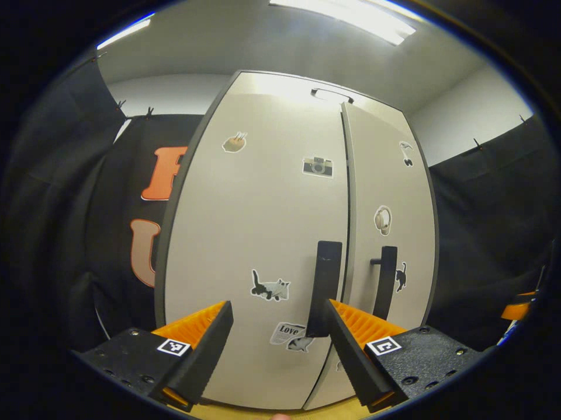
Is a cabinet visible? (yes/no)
Yes
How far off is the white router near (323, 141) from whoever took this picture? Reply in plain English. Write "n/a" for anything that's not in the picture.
n/a
